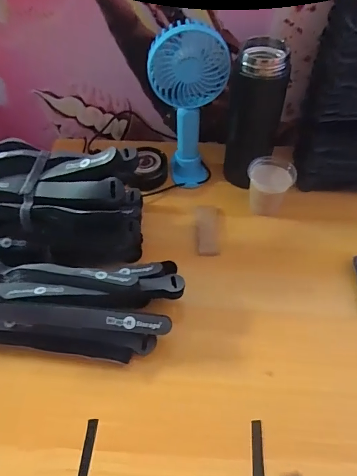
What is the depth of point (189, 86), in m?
0.483
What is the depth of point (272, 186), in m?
0.525
